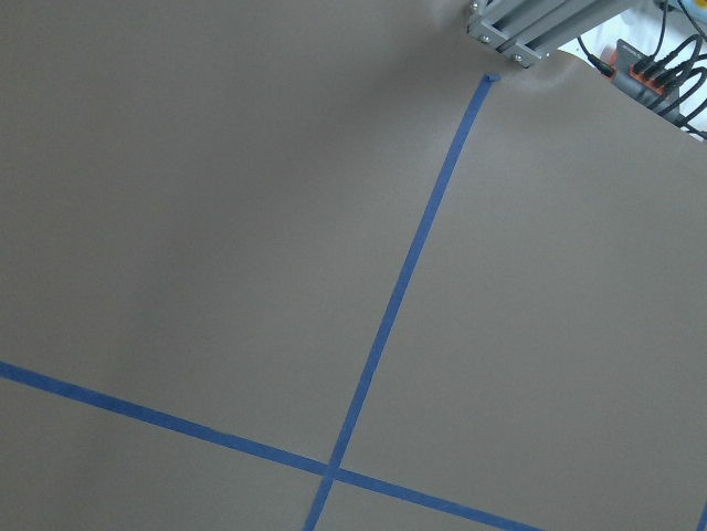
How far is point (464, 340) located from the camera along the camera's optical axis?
17.20 inches

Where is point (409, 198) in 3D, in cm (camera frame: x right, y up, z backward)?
(4.5, 5.7, -41.8)

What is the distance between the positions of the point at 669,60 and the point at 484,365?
38.9 centimetres

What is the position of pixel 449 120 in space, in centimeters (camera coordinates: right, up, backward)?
(7.8, 12.2, -42.4)

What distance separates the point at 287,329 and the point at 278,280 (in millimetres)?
38

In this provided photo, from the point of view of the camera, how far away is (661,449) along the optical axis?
0.497 metres

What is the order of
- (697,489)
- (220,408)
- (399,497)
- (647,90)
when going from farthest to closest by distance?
(647,90) → (697,489) → (399,497) → (220,408)

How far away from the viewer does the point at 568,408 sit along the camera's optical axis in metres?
0.467

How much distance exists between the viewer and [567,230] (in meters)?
0.459

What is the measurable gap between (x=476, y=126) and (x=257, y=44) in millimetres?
187

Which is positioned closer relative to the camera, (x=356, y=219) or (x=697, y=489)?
(x=356, y=219)

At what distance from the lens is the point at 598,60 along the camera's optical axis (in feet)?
1.803

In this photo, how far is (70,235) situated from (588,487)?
0.487 m

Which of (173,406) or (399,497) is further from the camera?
(399,497)

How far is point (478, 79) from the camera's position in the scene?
0.428 m

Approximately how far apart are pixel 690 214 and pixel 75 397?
1.821 feet

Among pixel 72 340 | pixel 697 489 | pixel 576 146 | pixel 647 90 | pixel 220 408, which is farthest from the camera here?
pixel 647 90

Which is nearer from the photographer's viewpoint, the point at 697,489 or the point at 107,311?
the point at 107,311

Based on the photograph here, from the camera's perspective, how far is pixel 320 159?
0.398 meters

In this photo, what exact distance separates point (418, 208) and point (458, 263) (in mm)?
59

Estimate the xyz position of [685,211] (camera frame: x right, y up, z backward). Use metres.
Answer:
(0.318, 0.054, -0.492)

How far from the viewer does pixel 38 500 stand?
35.6 centimetres

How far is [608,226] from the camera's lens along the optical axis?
0.469 meters
